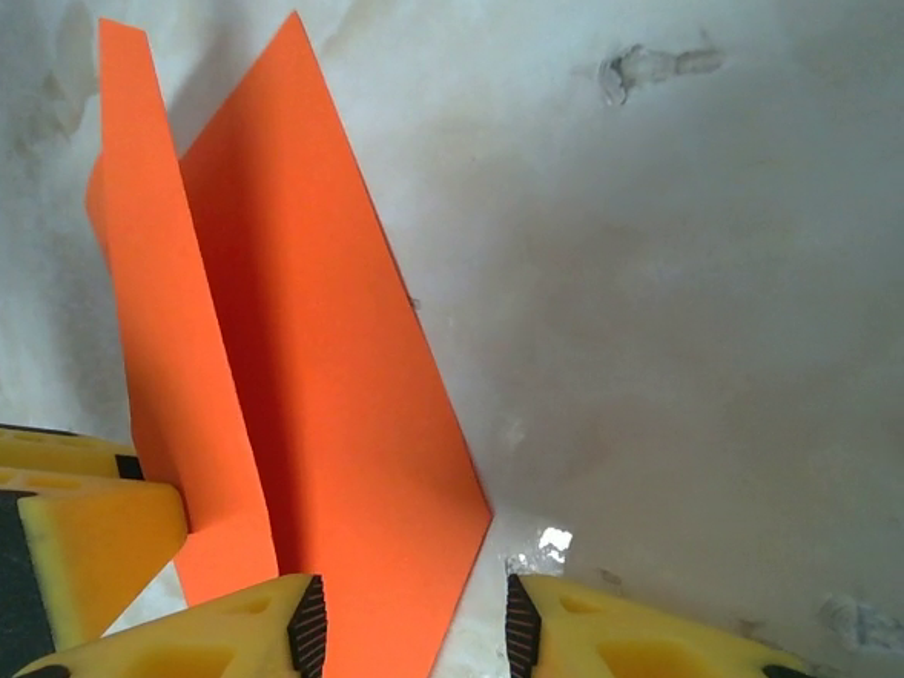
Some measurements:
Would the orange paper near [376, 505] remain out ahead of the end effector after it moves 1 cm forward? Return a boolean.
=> true
